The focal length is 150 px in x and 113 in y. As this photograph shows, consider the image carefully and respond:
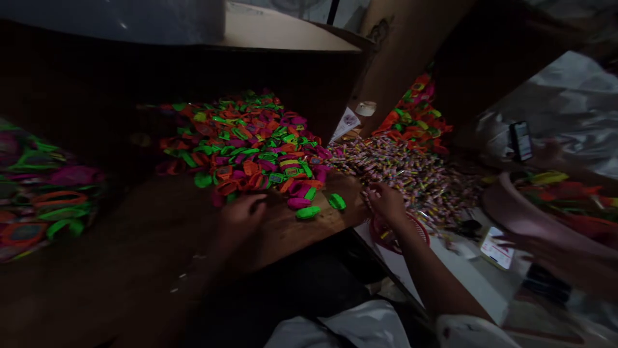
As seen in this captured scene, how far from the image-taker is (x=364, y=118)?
0.608 m

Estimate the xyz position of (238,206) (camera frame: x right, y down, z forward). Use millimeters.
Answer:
(-113, 72, 260)

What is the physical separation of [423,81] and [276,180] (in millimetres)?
912

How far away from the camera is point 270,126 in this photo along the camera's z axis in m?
0.536

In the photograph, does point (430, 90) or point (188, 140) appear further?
point (430, 90)

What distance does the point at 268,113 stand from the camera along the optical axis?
552mm

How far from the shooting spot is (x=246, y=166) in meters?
0.400

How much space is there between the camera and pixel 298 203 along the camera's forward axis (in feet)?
1.295

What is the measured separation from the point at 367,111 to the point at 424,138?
0.325 m

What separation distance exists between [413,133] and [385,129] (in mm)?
105

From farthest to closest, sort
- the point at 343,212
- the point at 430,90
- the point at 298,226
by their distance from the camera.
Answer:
the point at 430,90 > the point at 343,212 > the point at 298,226

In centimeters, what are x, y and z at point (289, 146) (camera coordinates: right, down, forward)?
(-5.0, -12.7, 51.5)

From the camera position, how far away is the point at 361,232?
39.2 cm

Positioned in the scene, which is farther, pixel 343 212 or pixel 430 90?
pixel 430 90

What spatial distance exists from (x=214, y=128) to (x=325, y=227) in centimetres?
50.7

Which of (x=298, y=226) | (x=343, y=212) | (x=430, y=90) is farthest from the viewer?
(x=430, y=90)

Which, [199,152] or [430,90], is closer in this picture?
[199,152]

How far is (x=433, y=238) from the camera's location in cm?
42.2

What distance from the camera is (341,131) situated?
0.584 metres

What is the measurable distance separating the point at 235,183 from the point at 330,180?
27.8cm

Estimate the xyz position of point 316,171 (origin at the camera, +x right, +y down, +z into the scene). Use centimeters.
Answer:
(4.0, -1.2, 50.1)

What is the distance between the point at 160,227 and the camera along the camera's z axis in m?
0.326

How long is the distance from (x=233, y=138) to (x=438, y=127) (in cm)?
90.2
